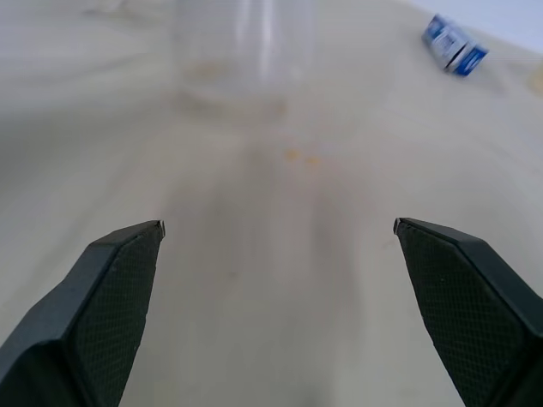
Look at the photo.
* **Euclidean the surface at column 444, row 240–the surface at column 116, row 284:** 0.073 meters.
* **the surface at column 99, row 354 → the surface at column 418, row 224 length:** 0.082 meters.
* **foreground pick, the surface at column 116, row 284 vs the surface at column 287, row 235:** The surface at column 116, row 284.
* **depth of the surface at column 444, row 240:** 0.078 meters.
